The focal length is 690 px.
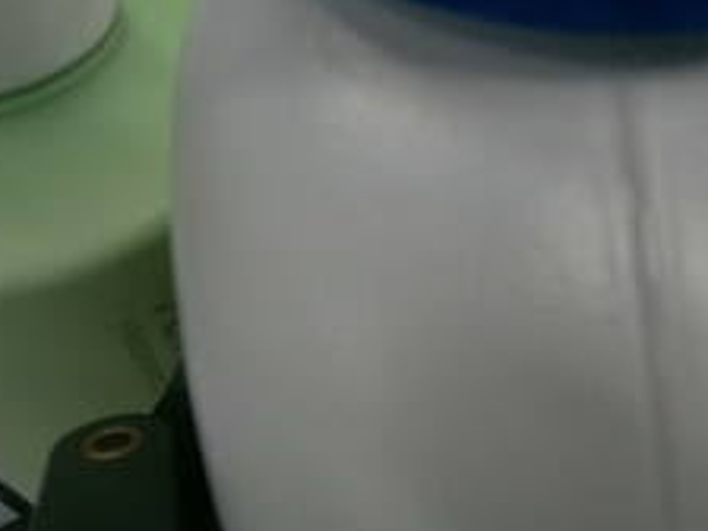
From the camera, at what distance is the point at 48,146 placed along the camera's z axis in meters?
0.092

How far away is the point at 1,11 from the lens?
86mm

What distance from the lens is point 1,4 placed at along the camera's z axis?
8.5 centimetres

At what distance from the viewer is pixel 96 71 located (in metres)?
0.097

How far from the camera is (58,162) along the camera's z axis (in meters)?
0.091

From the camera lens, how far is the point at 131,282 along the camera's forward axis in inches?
3.22

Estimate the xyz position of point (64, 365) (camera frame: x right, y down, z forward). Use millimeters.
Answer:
(-40, 14, 99)

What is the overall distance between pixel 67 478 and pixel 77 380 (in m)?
0.031

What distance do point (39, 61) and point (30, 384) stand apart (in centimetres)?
4.4

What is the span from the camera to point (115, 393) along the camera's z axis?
0.313ft

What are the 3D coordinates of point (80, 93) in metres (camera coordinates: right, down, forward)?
(-0.036, -0.023, 0.096)

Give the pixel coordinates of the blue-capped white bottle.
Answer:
[589, 323]

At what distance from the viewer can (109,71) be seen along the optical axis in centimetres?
9.4

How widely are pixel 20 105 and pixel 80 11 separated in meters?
0.015
